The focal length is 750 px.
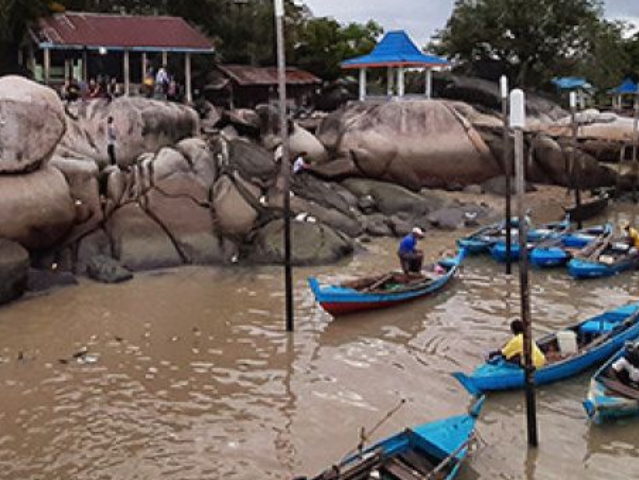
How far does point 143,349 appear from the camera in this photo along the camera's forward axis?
1569 cm

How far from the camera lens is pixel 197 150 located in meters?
25.7

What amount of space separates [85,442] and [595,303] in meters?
14.3

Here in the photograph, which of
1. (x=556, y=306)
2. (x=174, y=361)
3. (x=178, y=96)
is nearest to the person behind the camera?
(x=174, y=361)

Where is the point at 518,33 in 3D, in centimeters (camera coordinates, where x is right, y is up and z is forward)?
(1360, 1482, 5603)

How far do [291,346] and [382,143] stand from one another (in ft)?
66.5

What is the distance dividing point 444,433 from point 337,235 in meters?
14.6

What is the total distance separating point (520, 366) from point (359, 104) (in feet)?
83.0

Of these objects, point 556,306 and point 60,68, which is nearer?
point 556,306

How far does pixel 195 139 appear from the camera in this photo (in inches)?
1048

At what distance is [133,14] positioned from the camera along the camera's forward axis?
128 feet

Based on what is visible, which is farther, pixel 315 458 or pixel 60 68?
pixel 60 68

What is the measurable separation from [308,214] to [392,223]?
3.87m

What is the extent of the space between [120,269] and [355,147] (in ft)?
54.9

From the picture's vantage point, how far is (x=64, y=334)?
16111 millimetres

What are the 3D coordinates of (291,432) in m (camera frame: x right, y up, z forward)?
(-0.53, -3.05, 12.36)

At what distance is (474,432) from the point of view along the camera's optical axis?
37.8 ft

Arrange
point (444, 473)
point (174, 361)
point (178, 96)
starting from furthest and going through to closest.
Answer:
point (178, 96)
point (174, 361)
point (444, 473)

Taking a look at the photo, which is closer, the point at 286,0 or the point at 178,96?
the point at 178,96

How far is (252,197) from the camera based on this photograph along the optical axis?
2447 centimetres

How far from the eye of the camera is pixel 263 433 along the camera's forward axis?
12214 millimetres

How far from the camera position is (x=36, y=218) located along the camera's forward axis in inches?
761

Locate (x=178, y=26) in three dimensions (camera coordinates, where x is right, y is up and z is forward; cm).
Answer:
(-712, 1070, 3641)
